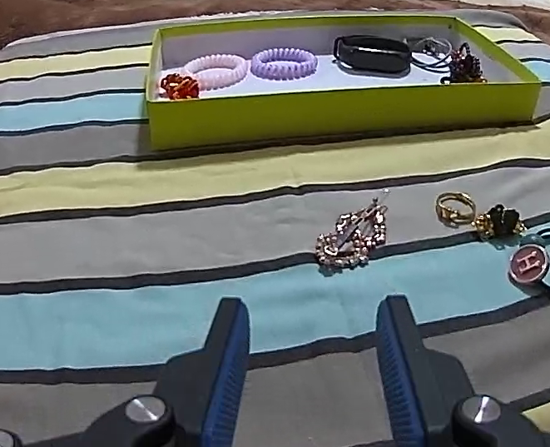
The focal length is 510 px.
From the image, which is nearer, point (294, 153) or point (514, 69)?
point (294, 153)

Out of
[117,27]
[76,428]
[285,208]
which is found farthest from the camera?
[117,27]

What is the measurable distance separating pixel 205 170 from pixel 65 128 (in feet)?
0.394

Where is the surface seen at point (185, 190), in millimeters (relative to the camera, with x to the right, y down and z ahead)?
(-50, -18, 282)

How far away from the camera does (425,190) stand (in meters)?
0.281

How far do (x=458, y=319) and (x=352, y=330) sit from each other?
0.047m

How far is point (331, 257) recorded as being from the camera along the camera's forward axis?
238 millimetres

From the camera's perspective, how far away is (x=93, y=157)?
1.008ft

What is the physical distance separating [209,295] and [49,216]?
0.108 meters

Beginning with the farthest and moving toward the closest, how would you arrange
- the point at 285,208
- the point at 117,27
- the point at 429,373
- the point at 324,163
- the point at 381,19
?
the point at 117,27 > the point at 381,19 > the point at 324,163 > the point at 285,208 > the point at 429,373

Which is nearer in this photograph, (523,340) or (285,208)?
(523,340)

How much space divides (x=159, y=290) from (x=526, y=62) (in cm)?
39.6

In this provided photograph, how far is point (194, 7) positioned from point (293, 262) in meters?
0.593

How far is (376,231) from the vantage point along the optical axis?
0.826ft

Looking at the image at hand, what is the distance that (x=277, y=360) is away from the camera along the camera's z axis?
19.6 centimetres

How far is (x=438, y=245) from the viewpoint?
247mm

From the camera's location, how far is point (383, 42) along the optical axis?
42.2 cm

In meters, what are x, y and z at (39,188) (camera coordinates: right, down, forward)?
(-0.141, -0.018, 0.282)

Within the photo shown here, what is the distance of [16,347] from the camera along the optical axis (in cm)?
19.6

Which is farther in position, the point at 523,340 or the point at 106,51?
the point at 106,51

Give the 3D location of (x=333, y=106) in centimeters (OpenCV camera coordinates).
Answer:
(3.6, -7.2, 31.1)

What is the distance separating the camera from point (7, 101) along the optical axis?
14.70 inches

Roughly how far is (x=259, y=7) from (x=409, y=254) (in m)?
0.567
